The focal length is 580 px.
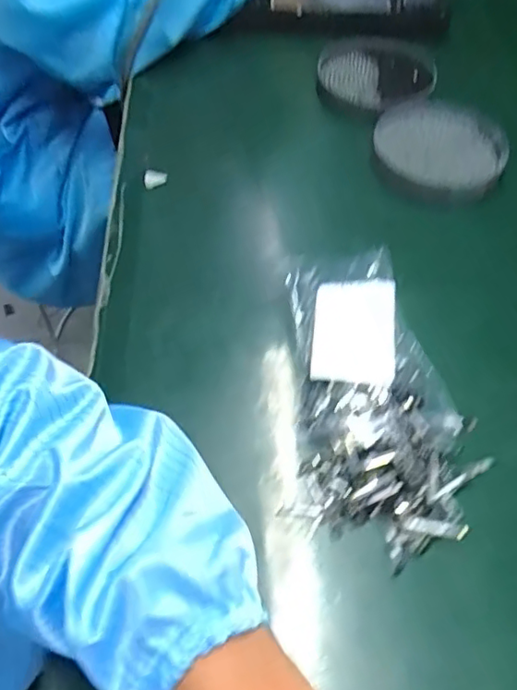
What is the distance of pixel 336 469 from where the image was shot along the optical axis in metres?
0.338

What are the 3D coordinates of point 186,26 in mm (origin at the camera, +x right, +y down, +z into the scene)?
(-77, -338, 616)

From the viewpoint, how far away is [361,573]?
0.312 metres

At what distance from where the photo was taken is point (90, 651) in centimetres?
22.7

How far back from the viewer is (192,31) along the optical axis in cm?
62.3

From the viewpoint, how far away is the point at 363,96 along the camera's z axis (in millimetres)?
561

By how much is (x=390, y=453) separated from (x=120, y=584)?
17.2cm

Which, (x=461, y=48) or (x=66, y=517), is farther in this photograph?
(x=461, y=48)

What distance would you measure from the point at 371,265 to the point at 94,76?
1.316ft

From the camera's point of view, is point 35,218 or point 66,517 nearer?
point 66,517

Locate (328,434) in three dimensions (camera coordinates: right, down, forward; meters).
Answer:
(0.041, 0.053, 0.344)

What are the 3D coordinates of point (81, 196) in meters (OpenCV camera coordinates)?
(-0.223, -0.188, 0.735)

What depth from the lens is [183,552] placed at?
240 mm

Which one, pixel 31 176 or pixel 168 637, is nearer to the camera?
pixel 168 637

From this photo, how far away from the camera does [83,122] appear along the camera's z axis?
0.760m

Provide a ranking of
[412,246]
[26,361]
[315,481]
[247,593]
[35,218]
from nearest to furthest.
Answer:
[247,593] < [26,361] < [315,481] < [412,246] < [35,218]

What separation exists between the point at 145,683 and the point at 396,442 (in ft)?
0.598

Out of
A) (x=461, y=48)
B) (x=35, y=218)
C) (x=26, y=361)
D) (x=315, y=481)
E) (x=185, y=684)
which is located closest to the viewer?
(x=185, y=684)

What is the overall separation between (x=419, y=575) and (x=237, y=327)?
7.66 inches

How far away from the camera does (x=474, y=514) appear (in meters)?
0.326

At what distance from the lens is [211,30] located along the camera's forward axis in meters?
0.643

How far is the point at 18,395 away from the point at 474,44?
627 millimetres

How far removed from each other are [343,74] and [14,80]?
1.237ft
